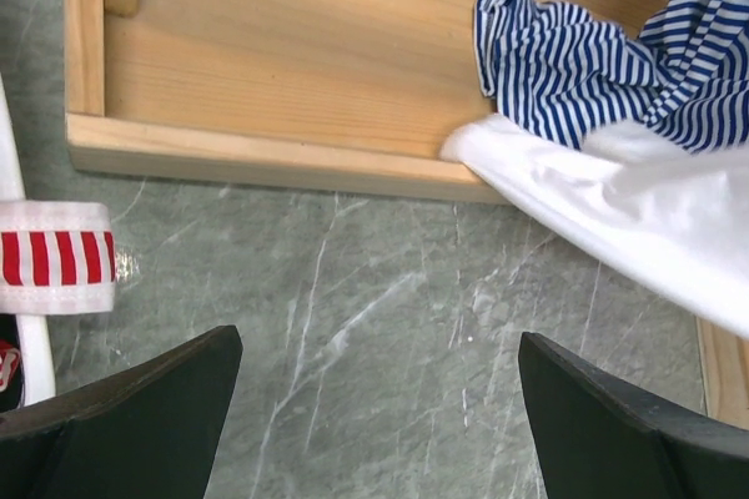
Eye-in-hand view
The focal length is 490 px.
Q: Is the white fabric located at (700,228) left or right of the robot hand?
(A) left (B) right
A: B
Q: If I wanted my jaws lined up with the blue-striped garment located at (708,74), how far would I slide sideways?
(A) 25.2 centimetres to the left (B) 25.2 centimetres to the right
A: B
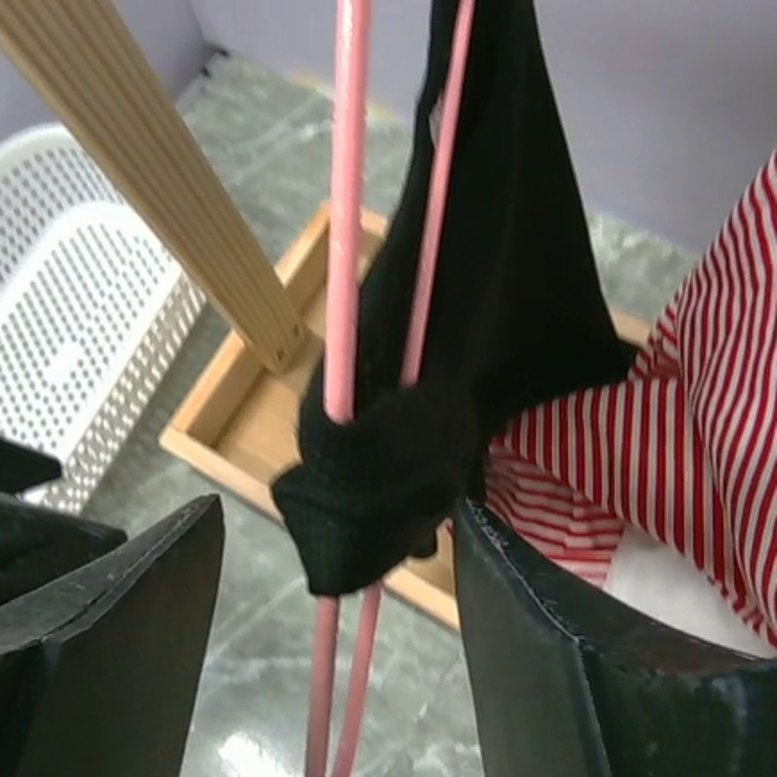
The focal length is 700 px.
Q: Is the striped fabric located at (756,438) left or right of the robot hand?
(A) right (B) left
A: A
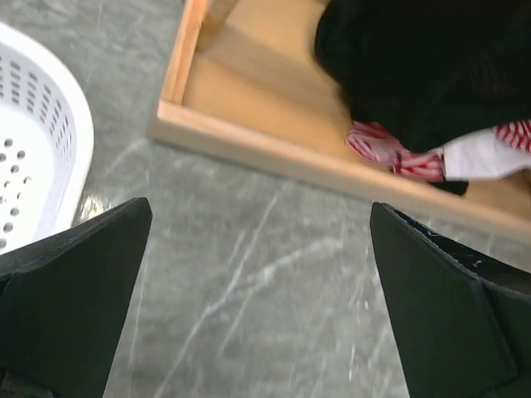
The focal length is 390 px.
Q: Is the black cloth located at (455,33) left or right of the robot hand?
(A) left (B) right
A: B
